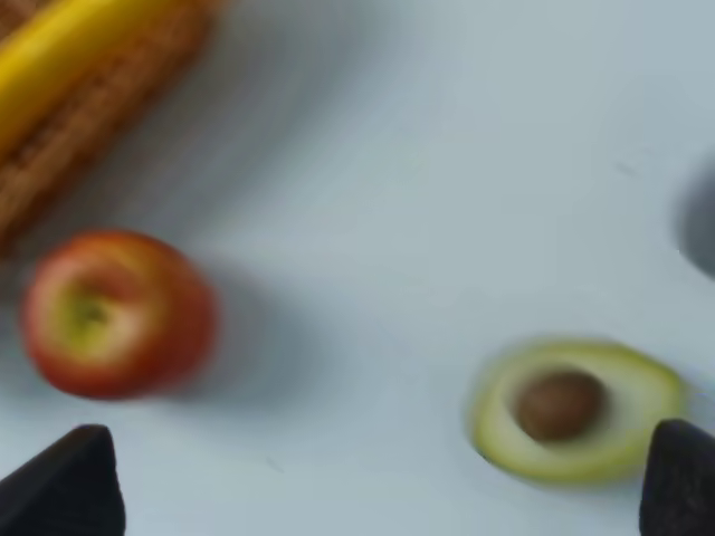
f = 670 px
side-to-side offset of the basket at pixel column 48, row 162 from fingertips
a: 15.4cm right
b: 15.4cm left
b
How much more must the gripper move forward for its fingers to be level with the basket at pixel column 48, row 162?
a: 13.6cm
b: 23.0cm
b
